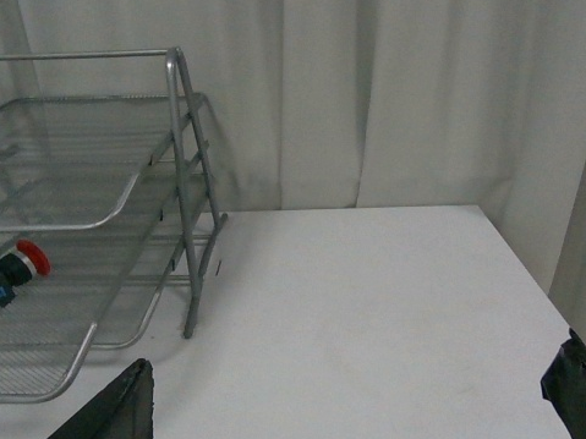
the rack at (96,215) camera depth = 39.4 cm
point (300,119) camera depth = 68.2 cm
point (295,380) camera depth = 44.7 cm
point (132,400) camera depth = 8.6 cm
